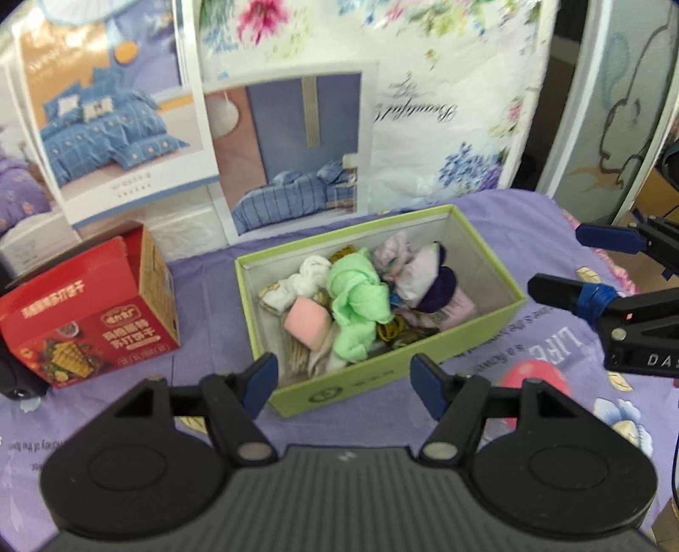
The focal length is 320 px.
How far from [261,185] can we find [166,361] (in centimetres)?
25.4

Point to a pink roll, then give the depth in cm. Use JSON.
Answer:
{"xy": [306, 325], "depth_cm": 32.4}

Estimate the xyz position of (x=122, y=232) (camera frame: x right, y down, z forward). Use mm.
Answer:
(-293, -64, 327)

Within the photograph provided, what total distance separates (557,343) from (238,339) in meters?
0.431

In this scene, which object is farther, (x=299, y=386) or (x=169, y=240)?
(x=169, y=240)

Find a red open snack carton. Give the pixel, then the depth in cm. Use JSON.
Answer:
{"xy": [91, 314], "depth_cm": 25.1}

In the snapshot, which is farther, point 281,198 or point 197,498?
point 281,198

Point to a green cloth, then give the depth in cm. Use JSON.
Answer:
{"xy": [358, 304], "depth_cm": 31.5}

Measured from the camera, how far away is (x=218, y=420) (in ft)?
0.228

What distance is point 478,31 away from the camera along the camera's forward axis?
0.296 m

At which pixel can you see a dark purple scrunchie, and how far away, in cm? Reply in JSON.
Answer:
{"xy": [441, 291], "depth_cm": 33.3}

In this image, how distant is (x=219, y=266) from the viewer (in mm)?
432

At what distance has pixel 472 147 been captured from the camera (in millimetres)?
449

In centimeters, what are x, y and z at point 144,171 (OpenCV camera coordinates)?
(-22.6, -12.3, 28.0)

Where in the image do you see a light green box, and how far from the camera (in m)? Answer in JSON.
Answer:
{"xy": [488, 263], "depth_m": 0.345}

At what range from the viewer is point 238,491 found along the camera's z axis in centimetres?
4.6

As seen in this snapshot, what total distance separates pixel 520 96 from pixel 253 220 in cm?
47.8

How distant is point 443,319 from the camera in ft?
1.153

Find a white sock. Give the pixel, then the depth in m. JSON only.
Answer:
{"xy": [312, 272], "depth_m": 0.364}

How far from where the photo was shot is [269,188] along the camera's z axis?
388mm

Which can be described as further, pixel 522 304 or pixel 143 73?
pixel 522 304

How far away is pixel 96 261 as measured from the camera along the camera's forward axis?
0.791 ft

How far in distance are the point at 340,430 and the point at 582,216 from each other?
100.4 centimetres
